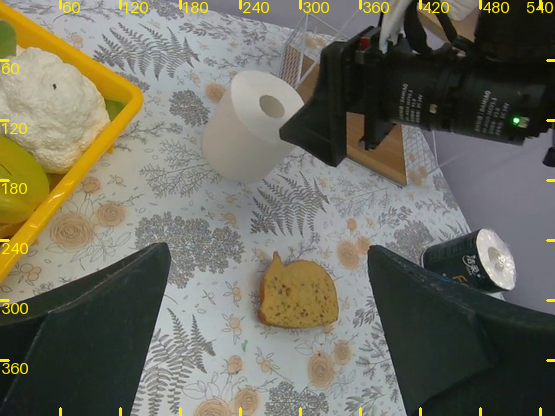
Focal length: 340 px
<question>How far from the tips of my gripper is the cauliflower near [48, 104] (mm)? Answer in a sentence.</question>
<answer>Measured from the fingertips, the cauliflower near [48, 104] is 264 millimetres away.</answer>
